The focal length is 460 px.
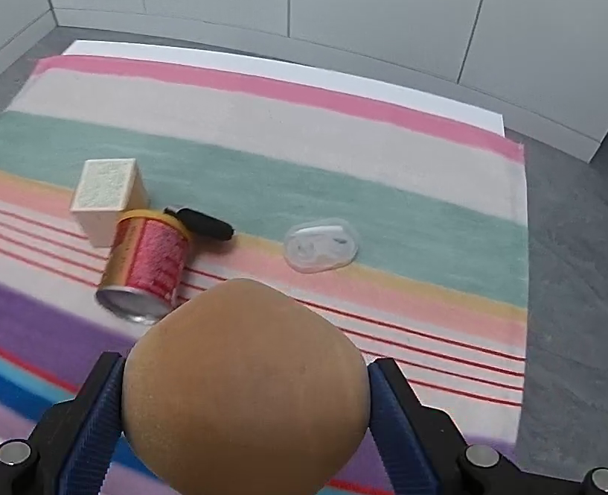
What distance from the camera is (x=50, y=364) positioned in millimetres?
289

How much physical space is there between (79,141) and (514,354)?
0.44 metres

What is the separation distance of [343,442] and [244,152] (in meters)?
0.34

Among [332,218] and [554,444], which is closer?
[332,218]

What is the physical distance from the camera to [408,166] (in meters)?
0.41

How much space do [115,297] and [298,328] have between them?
0.21 meters

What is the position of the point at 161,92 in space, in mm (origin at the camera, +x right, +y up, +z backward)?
(-148, 166, -453)

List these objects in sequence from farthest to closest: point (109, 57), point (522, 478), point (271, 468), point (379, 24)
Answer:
point (379, 24), point (109, 57), point (271, 468), point (522, 478)

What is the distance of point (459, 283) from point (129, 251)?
0.809 ft

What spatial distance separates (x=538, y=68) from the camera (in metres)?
0.96

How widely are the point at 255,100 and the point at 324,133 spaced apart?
83mm

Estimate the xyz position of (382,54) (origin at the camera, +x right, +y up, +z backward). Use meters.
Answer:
(0.217, 0.499, -1.117)

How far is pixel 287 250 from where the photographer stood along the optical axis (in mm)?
350

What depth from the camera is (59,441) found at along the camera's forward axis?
7.1cm

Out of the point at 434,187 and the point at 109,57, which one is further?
the point at 109,57

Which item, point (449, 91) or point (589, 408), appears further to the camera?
point (449, 91)

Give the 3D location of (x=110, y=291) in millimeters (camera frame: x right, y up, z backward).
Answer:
(-125, -29, -278)

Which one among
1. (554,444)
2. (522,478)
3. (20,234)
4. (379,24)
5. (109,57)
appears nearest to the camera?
(522,478)

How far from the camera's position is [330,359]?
0.375 feet

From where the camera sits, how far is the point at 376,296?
339 mm

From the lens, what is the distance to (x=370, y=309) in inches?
13.10

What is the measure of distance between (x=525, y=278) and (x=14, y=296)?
0.42 meters

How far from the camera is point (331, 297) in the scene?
33.6cm
